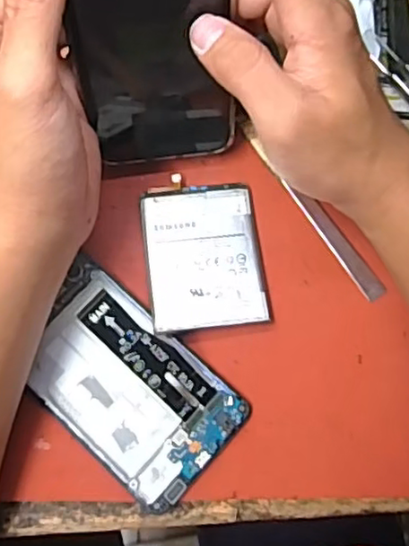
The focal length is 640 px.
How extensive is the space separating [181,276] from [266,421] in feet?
0.287

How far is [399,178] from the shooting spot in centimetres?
28.2

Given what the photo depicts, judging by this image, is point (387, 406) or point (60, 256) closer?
point (60, 256)

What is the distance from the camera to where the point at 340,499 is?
1.066 feet

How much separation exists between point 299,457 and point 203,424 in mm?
53

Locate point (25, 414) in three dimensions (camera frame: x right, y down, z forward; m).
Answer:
(-0.090, 0.071, 0.321)

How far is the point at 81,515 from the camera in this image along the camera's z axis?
0.320 meters

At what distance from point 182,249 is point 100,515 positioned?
140mm

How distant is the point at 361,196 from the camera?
0.944ft

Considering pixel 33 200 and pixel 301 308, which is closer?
pixel 33 200

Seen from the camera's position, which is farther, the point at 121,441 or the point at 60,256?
the point at 121,441

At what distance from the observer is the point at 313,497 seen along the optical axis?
324mm

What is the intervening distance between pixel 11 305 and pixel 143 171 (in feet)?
0.377

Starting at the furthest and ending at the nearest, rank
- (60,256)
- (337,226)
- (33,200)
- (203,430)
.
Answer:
(337,226), (203,430), (60,256), (33,200)

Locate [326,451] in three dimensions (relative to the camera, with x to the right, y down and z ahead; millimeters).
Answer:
(62, 91, 329)

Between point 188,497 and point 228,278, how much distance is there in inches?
4.42

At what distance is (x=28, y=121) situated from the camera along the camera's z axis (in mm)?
240

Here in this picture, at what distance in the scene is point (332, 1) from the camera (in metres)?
0.255

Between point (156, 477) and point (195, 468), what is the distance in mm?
20

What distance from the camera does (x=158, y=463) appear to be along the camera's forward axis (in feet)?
1.044

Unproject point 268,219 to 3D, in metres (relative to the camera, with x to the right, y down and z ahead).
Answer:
(0.036, -0.030, 0.351)

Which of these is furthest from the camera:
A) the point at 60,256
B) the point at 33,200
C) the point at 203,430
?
the point at 203,430

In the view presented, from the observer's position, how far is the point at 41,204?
0.847ft
